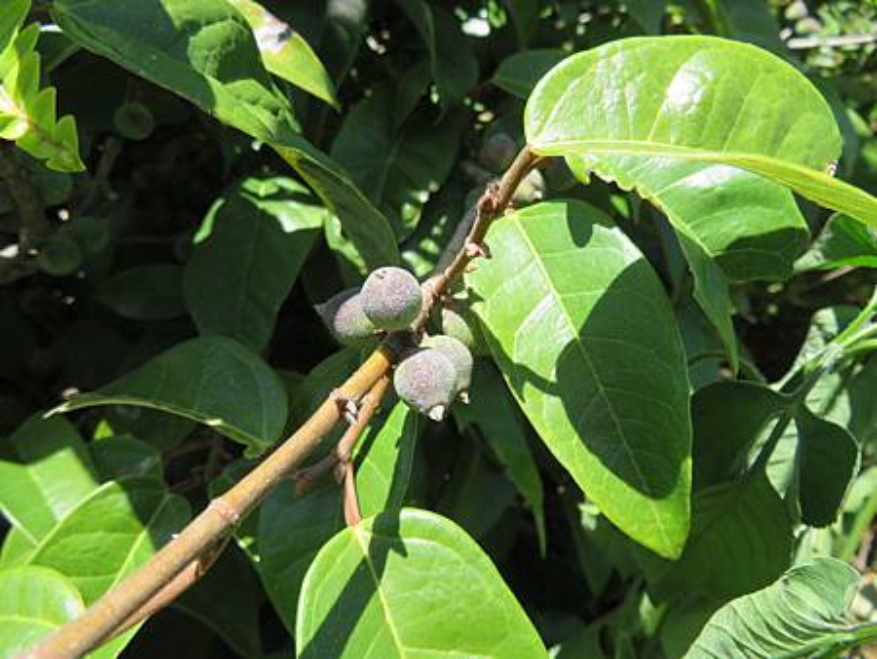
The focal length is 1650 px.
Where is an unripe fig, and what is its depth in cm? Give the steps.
Location: (427, 383)
Edge pixels: (414, 351), (439, 420)
Size in the image = sqrt((439 - 414)^2 + (420 - 351)^2) = 73 px
Actual size ≈ 1.7 cm
Distance = focal length * actual size / size in the image = 1650 * 1.7 / 73 = 38.4 cm
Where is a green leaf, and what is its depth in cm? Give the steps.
Location: (593, 361)
Edge pixels: (527, 209), (675, 556)
Size in the image = sqrt((675 - 527)^2 + (556 - 209)^2) = 377 px
Actual size ≈ 9.6 cm
Distance = focal length * actual size / size in the image = 1650 * 9.6 / 377 = 42.0 cm
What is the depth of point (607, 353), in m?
0.420
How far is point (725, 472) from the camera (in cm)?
50.2
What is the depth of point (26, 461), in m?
0.504
